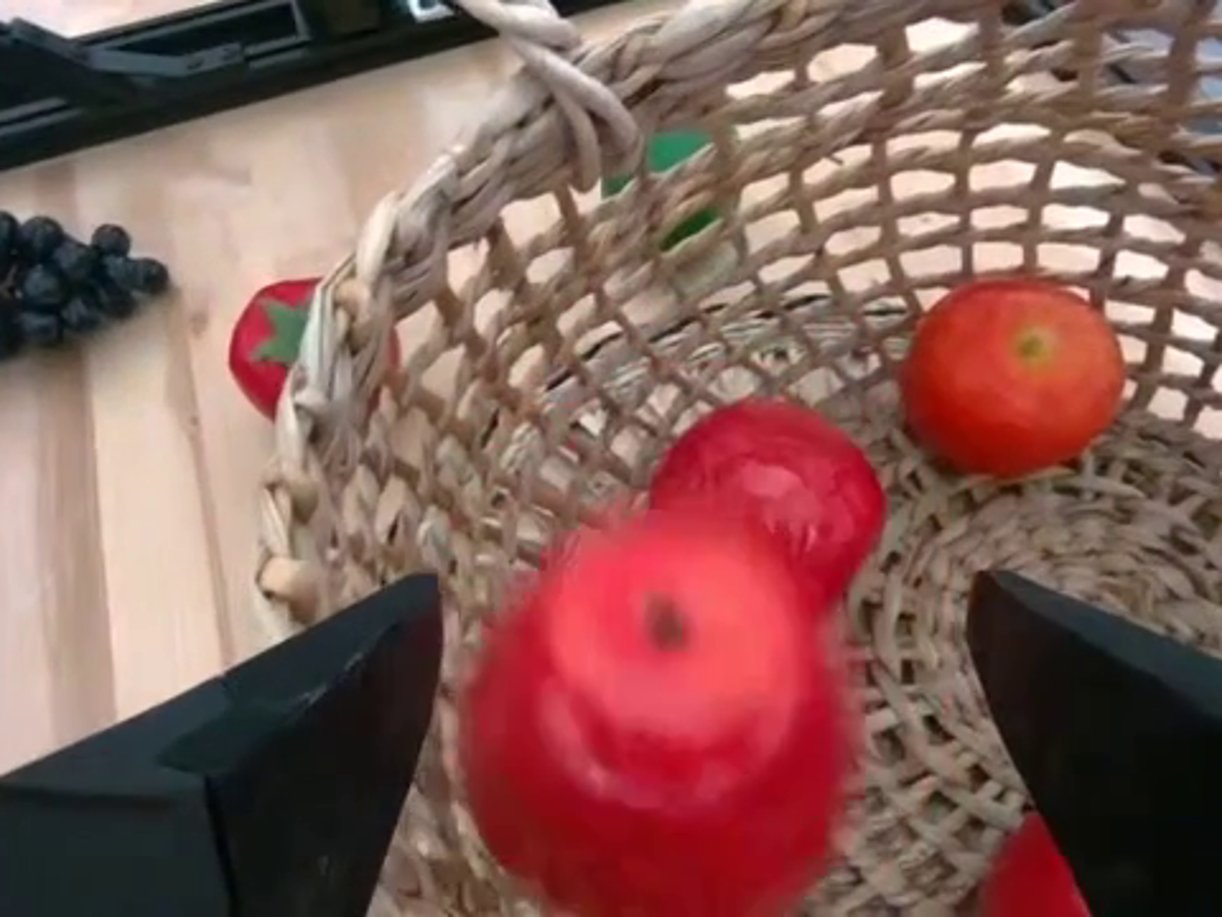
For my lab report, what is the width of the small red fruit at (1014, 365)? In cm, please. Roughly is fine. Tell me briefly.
7 centimetres, roughly.
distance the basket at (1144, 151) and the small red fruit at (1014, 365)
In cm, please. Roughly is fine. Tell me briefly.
Approximately 7 centimetres.
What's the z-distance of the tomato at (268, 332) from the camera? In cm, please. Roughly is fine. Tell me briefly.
Approximately 32 centimetres.
